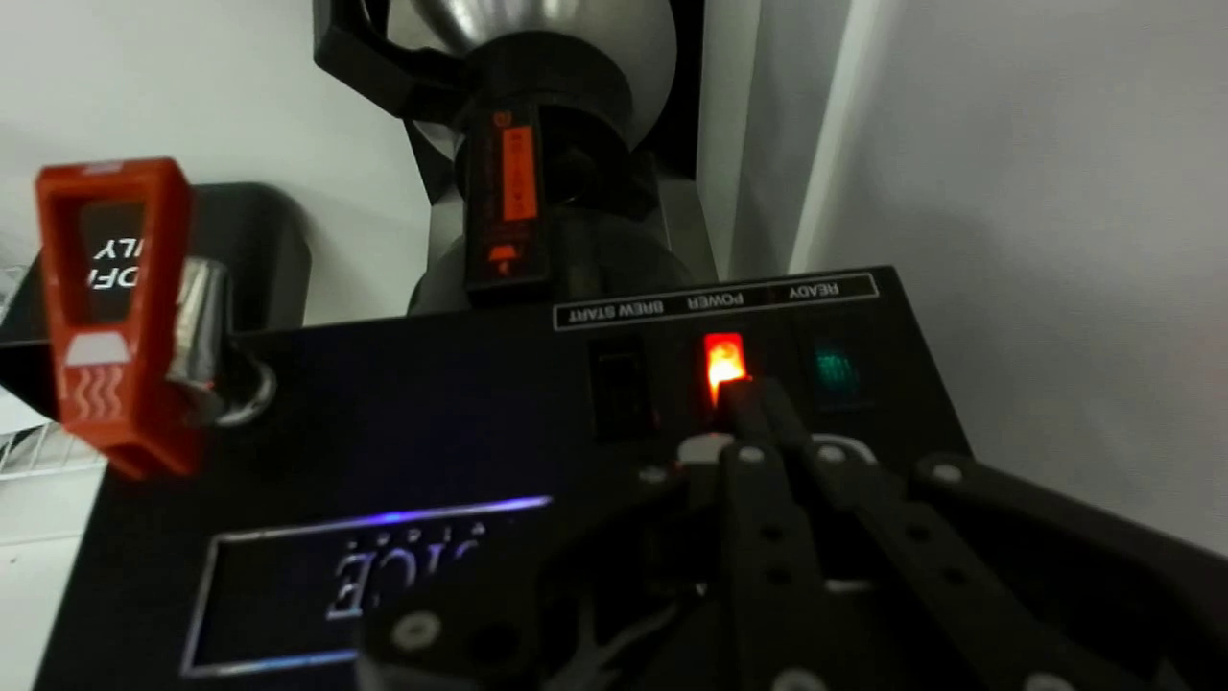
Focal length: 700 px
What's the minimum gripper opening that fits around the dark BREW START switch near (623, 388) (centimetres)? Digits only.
1.5
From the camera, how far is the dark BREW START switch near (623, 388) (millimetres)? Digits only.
186
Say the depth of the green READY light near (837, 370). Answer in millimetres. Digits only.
186
